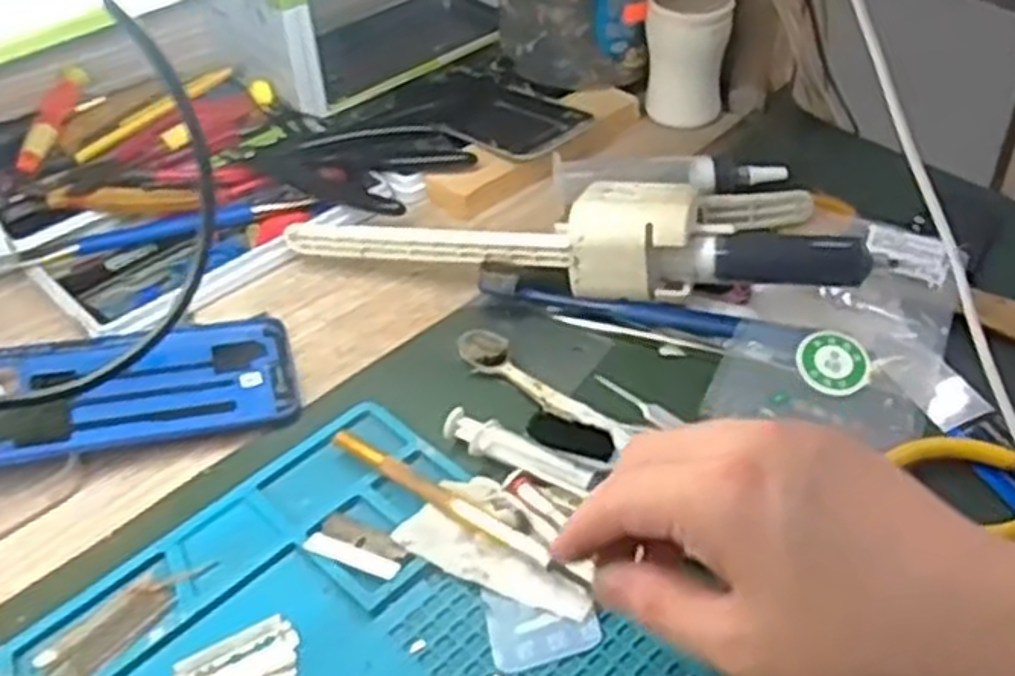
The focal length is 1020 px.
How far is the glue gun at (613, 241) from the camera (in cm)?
53.6
